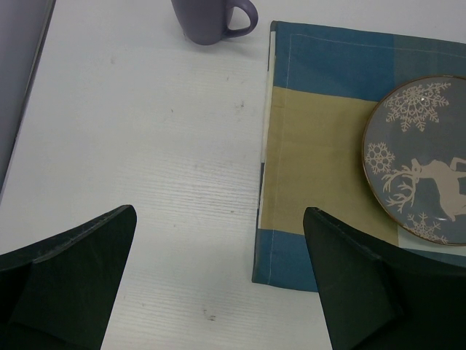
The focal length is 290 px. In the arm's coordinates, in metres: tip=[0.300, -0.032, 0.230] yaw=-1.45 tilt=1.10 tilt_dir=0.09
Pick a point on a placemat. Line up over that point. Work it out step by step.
Placemat: pixel (320, 124)
Spot straight below the gripper: (216, 229)
Offset right in the image ≈ 0.140 m
Offset up in the image ≈ 0.139 m
Image right, in the arm's axes = (cos(yaw), sin(yaw)) = (cos(-1.45), sin(-1.45)) = (0.121, -0.993)
Image up, in the arm's axes = (-sin(yaw), cos(yaw)) = (0.993, 0.121)
Move = offset right × image right + offset up × image up = 0.140 × (0.121, -0.993) + 0.139 × (0.993, 0.121) = (0.155, -0.122) m
New position = tip + move = (0.300, -0.032) + (0.155, -0.122) = (0.455, -0.154) m
Distance to move = √(0.155² + (-0.122)²) = 0.197 m
Lined up to begin with (within 0.02 m)? 0.197 ≥ 0.02, so no
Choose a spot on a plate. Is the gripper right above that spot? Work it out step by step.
Plate: pixel (430, 168)
Spot straight below the gripper: (216, 229)
Offset right in the image ≈ 0.284 m
Offset up in the image ≈ 0.079 m
Image right, in the arm's axes = (cos(yaw), sin(yaw)) = (cos(-1.45), sin(-1.45)) = (0.121, -0.993)
Image up, in the arm's axes = (-sin(yaw), cos(yaw)) = (0.993, 0.121)
Move = offset right × image right + offset up × image up = 0.284 × (0.121, -0.993) + 0.079 × (0.993, 0.121) = (0.113, -0.272) m
New position = tip + move = (0.300, -0.032) + (0.113, -0.272) = (0.413, -0.304) m
Distance to move = √(0.113² + (-0.272)²) = 0.295 m
Lined up (within 0.02 m)? 0.295 ≥ 0.02, so no
